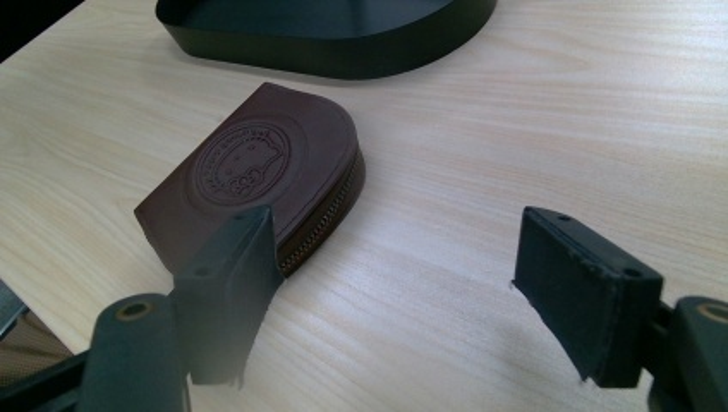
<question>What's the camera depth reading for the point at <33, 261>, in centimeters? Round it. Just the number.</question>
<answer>22</answer>
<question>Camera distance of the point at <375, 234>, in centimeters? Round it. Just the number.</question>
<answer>17</answer>
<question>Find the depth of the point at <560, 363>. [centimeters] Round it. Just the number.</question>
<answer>12</answer>
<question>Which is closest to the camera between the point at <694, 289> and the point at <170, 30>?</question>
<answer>point at <694, 289></answer>
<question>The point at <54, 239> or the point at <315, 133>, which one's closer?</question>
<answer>point at <315, 133></answer>
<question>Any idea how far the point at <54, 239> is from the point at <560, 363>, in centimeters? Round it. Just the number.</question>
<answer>28</answer>
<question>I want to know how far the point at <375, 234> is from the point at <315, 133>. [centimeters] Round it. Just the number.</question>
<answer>6</answer>
